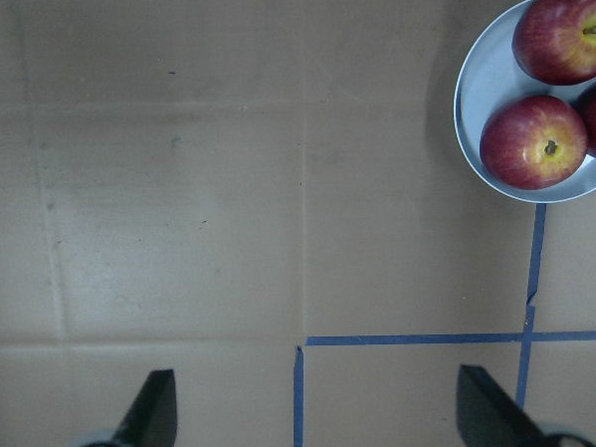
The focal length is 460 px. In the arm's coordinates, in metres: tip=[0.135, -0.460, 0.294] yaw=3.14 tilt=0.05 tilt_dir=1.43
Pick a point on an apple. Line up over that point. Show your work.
Apple: at (532, 146)
Going straight down, the gripper lands at: (295, 227)
Offset right in the picture ≈ 0.188 m
Offset up in the picture ≈ 0.076 m
Picture right, in the arm's axes = (cos(yaw), sin(yaw)) = (cos(3.14), sin(3.14)) = (-1.000, 0.002)
Picture up, in the arm's axes = (-sin(yaw), cos(yaw)) = (-0.002, -1.000)
Move = offset right * picture right + offset up * picture up = 0.188 * (-1.000, 0.002) + 0.076 * (-0.002, -1.000) = (-0.188, -0.076) m
Goal = tip + move = (0.135, -0.460) + (-0.188, -0.076) = (-0.053, -0.536) m
Length of the move = sqrt((-0.188)^2 + (-0.076)^2) = 0.203 m
Lined up before the move (within 0.02 m)? 0.203 >= 0.02, so no
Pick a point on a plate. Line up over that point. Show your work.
Plate: at (491, 82)
Going straight down, the gripper lands at: (295, 227)
Offset right in the picture ≈ 0.180 m
Offset up in the picture ≈ 0.134 m
Picture right, in the arm's axes = (cos(yaw), sin(yaw)) = (cos(3.14), sin(3.14)) = (-1.000, 0.002)
Picture up, in the arm's axes = (-sin(yaw), cos(yaw)) = (-0.002, -1.000)
Move = offset right * picture right + offset up * picture up = 0.180 * (-1.000, 0.002) + 0.134 * (-0.002, -1.000) = (-0.180, -0.134) m
Goal = tip + move = (0.135, -0.460) + (-0.180, -0.134) = (-0.045, -0.594) m
Length of the move = sqrt((-0.180)^2 + (-0.134)^2) = 0.224 m
Lined up before the move (within 0.02 m)? 0.224 >= 0.02, so no
